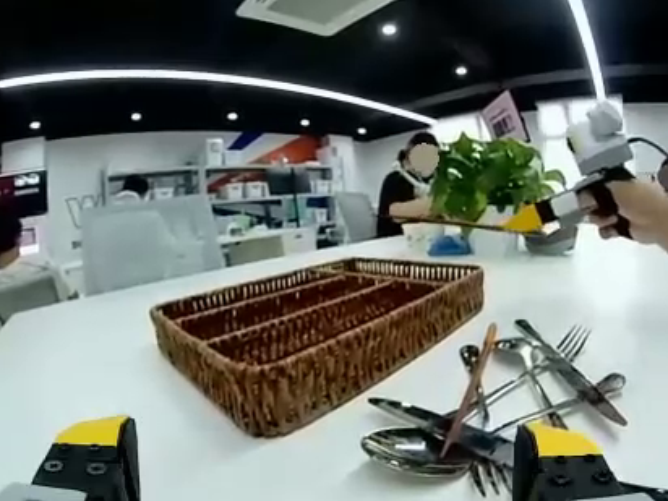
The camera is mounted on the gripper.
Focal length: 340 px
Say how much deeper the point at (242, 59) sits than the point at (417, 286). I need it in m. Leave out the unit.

2.672

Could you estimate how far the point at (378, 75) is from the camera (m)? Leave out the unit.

3.771

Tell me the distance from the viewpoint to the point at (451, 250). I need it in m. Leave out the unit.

0.871

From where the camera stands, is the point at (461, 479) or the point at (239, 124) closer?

point at (461, 479)

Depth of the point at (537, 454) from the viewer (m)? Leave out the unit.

0.074

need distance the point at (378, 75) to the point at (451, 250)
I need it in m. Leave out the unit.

3.604

